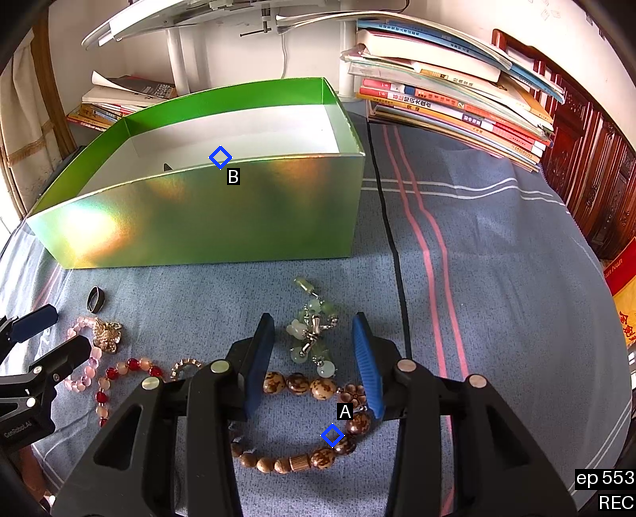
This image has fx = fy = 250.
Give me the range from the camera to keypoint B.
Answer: 25.0 cm
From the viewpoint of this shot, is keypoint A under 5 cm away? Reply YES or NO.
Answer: NO
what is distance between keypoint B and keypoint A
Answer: 27.9 cm
